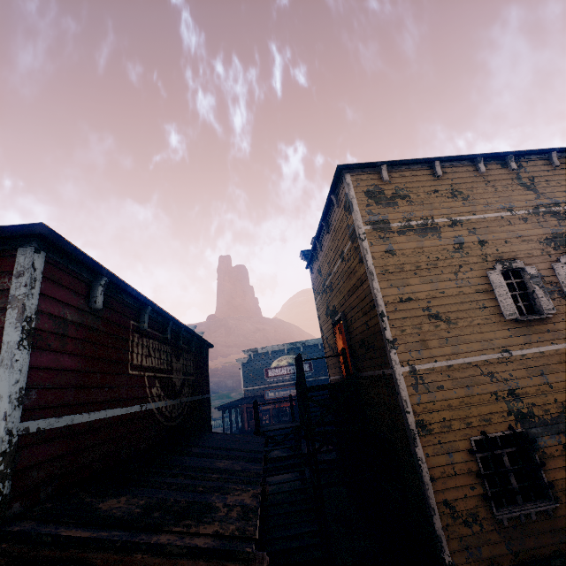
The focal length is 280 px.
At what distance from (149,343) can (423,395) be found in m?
6.52

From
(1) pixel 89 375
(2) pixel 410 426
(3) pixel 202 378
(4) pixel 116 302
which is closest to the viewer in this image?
(1) pixel 89 375

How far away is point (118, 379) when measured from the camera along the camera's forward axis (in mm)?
4914

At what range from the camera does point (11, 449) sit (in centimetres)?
274

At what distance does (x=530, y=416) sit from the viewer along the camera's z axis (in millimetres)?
6719

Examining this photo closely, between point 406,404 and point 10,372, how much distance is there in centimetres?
710

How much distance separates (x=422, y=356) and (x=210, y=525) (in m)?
5.98

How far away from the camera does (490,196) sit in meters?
8.86

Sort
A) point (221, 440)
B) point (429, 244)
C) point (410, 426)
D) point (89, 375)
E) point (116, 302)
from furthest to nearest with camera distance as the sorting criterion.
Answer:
point (429, 244), point (221, 440), point (410, 426), point (116, 302), point (89, 375)

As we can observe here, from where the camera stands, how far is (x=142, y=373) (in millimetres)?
5863

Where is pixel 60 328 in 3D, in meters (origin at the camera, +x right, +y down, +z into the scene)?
(-2.86, 0.58, 3.63)

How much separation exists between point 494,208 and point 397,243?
3476mm

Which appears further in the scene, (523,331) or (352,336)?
(352,336)

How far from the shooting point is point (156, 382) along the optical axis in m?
6.57

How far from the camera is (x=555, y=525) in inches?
237

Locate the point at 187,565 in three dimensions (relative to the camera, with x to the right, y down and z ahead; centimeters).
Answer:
(-81, 241, 242)

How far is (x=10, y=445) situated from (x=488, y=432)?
8.54m

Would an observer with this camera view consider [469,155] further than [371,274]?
Yes

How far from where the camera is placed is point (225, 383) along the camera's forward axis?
66.6 m

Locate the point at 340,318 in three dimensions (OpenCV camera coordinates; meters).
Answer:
(2.31, 1.43, 11.27)

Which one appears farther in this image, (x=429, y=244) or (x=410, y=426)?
(x=429, y=244)

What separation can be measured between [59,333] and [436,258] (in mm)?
8556

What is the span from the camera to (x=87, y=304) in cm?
427
